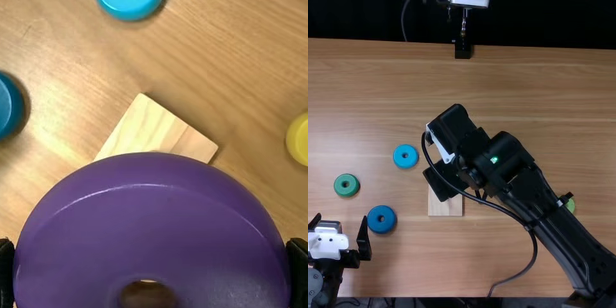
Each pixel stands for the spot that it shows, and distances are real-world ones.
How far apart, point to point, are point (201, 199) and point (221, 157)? 0.230 meters
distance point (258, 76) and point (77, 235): 0.254 meters
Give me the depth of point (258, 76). 0.289 meters
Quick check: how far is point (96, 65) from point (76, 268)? 0.240 meters
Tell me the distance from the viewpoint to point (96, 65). 0.293 meters
